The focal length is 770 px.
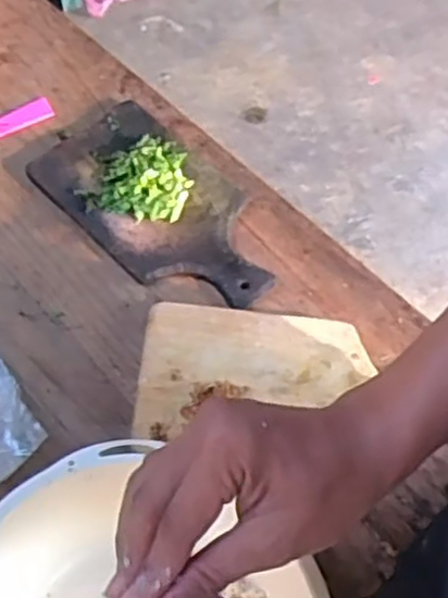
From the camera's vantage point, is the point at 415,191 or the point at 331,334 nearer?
the point at 331,334

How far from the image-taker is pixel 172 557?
340 millimetres

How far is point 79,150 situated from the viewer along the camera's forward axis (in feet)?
2.51

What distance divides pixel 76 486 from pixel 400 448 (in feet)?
0.79

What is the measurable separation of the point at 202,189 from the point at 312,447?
0.43m

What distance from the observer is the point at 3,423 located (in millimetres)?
609

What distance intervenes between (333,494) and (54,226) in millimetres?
453

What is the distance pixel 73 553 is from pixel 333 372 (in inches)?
10.15

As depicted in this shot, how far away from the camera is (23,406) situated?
610 millimetres

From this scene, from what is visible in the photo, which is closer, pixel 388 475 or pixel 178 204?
pixel 388 475

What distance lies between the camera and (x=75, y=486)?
0.52m

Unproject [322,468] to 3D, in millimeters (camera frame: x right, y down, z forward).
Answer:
(45, 78, 355)

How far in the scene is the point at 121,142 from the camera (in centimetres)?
77.0

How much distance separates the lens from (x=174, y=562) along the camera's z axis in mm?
340

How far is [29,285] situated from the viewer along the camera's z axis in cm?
69.6

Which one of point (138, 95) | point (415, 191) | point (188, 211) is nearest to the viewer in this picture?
point (188, 211)

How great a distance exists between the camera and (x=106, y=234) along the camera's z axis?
717mm

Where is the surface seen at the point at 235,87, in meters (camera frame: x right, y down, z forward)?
(0.026, -0.520, 1.936)

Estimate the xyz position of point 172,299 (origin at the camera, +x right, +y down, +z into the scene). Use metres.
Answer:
(-0.047, 0.001, 0.699)

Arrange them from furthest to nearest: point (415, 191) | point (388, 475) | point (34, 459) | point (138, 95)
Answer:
1. point (415, 191)
2. point (138, 95)
3. point (34, 459)
4. point (388, 475)

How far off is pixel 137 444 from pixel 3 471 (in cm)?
13.4

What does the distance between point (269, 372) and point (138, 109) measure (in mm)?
322
